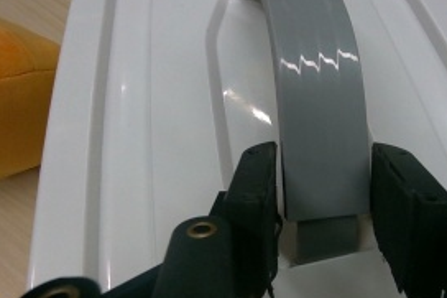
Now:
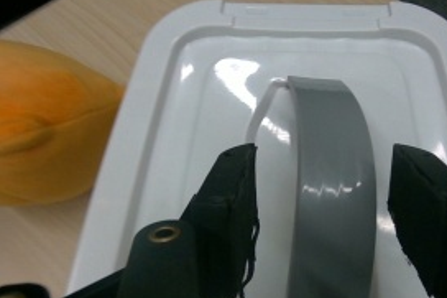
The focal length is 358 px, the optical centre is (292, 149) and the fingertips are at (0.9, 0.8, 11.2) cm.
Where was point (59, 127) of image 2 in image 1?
out of view
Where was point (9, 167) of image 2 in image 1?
out of view
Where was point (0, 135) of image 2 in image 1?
out of view
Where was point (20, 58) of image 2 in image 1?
out of view
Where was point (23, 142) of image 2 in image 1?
out of view
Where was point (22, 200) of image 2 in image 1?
out of view
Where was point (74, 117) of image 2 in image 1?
[14, 74]
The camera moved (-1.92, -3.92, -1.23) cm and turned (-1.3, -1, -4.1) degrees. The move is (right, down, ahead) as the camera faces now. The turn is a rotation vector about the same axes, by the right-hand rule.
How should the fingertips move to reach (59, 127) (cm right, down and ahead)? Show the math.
Match in image 1: out of view, so can't triangulate
Depth by eye ≈ 20.8 cm
Right of the camera ≈ -13.7 cm
Down from the camera ≈ -1.3 cm
Offset = (right, down, depth) − fingertips = (-13.7, -1.3, 20.8) − (0.9, 0.8, 11.2) = (-14.6, -2.1, 9.6) cm
Between the fingers? no
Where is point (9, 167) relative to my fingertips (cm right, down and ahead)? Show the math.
Match in image 1: out of view, so can't triangulate
Depth by eye ≈ 19.3 cm
Right of the camera ≈ -15.5 cm
Down from the camera ≈ 1.0 cm
Offset = (right, down, depth) − fingertips = (-15.5, 1.0, 19.3) − (0.9, 0.8, 11.2) = (-16.4, 0.2, 8.1) cm
Between the fingers? no
